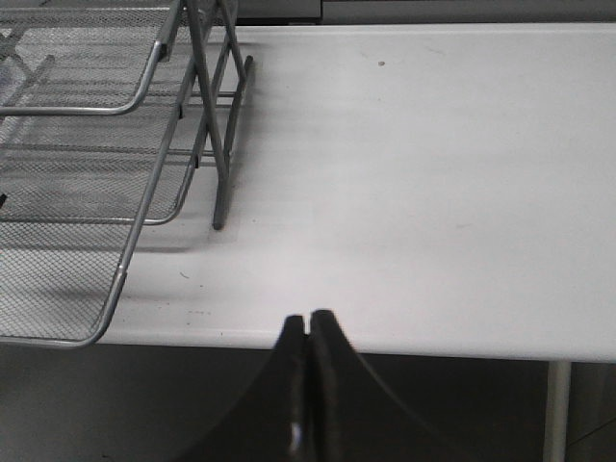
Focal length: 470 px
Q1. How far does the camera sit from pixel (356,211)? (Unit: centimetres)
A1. I'd estimate 48.8 cm.

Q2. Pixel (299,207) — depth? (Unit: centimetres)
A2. Looks like 49.4 cm.

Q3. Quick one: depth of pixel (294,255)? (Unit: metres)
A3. Approximately 0.460 m.

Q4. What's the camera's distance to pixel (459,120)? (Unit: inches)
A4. Looks like 22.0 in.

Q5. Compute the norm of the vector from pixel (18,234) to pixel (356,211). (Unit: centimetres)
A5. The distance is about 34.7 cm.

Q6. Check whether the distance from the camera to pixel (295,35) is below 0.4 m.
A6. nope

